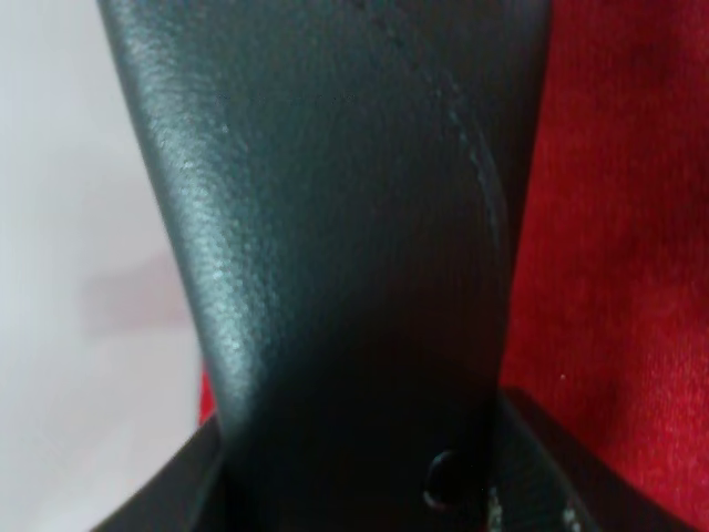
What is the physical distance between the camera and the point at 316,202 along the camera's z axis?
87 mm

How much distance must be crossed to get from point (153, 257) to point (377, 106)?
21.2 centimetres

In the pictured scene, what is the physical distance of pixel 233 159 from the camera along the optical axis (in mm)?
86

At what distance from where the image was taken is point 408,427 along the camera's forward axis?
0.319 ft

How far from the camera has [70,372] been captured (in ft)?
0.874

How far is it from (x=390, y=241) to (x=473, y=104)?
0.82 inches

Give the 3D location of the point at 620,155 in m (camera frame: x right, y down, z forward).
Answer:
(0.062, -0.027, 0.162)

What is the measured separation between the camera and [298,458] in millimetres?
92

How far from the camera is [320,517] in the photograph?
81 millimetres

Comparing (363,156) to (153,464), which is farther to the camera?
(153,464)

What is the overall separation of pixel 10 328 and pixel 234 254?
0.209 metres

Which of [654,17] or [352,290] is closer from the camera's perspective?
[352,290]

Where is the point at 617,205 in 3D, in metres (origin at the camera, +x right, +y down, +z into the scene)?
(0.061, -0.015, 0.162)

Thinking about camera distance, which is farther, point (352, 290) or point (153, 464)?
point (153, 464)

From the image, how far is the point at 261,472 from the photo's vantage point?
0.313 feet

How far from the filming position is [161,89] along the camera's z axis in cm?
8.4

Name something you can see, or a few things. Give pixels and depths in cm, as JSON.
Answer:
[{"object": "small snap button", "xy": [443, 488], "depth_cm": 8.7}]

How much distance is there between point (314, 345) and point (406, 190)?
0.024 metres
